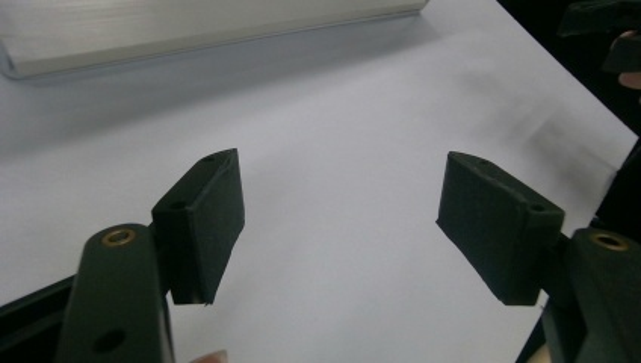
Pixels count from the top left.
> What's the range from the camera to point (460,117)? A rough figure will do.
33 centimeters
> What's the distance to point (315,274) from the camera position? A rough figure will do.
19 centimeters
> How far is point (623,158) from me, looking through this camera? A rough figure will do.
44 centimeters
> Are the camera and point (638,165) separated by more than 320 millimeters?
yes
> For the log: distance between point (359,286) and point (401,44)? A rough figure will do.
27 centimeters
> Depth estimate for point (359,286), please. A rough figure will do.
20 centimeters
